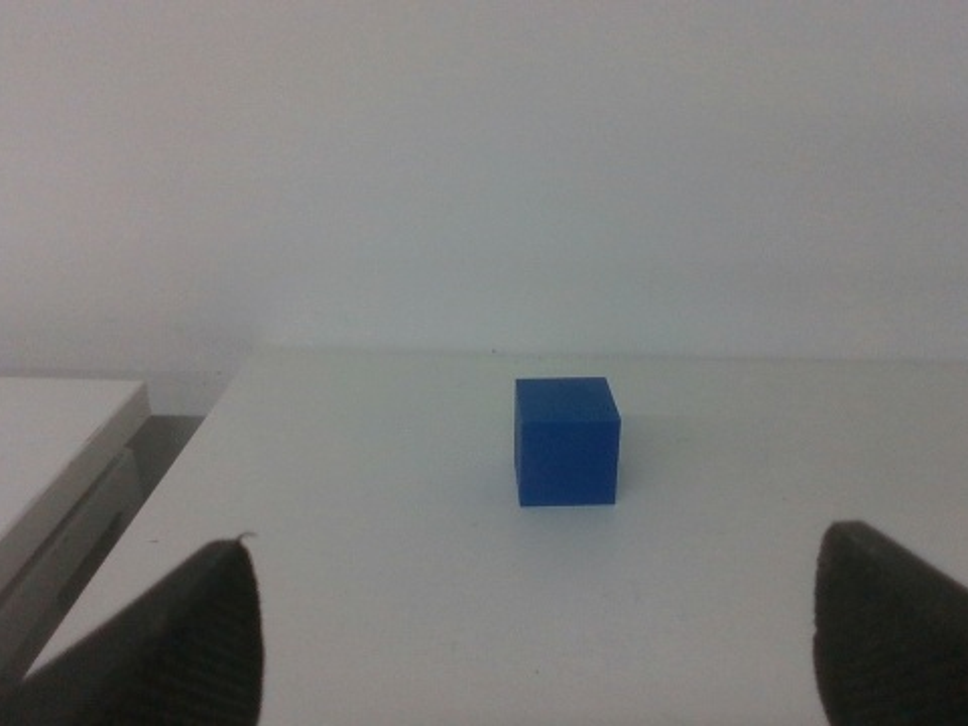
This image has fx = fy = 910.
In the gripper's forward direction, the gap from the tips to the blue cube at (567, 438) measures 30 cm.
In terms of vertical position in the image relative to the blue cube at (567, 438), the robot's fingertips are further down.
